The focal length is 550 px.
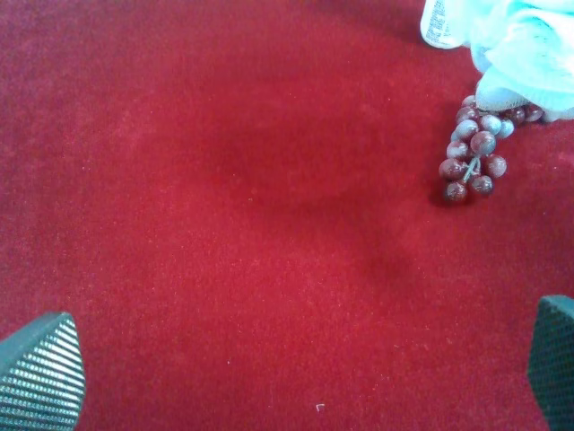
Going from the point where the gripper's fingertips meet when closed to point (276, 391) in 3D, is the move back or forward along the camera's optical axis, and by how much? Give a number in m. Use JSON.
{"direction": "forward", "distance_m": 0.240}

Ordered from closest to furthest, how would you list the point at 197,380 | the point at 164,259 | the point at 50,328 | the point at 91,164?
the point at 50,328
the point at 197,380
the point at 164,259
the point at 91,164

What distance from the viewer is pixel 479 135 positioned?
1.459 feet

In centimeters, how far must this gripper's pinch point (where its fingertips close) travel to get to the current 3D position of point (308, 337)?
26.7

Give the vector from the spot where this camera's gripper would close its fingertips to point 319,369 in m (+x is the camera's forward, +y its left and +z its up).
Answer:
(0.248, -0.016, -0.075)

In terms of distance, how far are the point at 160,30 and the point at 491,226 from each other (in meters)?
0.374

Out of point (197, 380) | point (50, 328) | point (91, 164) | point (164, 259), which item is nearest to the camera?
point (50, 328)

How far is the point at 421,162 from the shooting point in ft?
1.550

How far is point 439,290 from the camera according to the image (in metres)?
0.404

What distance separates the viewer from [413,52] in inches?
21.79

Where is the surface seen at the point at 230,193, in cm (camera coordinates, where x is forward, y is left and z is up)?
(44.8, 4.8, 1.9)

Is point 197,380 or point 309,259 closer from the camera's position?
point 197,380

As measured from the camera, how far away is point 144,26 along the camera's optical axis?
0.565 meters

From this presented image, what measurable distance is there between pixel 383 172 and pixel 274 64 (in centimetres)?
16.4

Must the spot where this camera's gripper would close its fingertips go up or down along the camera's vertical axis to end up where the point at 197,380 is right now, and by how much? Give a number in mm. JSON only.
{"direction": "down", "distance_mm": 80}

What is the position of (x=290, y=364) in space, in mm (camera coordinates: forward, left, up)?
(370, 0, -99)

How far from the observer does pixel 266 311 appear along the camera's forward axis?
39.1 centimetres

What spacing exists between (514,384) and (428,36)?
349 mm

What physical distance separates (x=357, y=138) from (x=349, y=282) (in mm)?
144

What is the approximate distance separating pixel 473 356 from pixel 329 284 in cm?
11.0

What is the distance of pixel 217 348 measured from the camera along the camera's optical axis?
375mm

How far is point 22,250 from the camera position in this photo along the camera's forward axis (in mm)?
414

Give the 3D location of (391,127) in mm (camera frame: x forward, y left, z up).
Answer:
(495, -92, 81)

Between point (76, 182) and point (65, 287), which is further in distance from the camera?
point (76, 182)

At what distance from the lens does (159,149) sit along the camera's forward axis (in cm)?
47.3

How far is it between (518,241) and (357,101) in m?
0.189
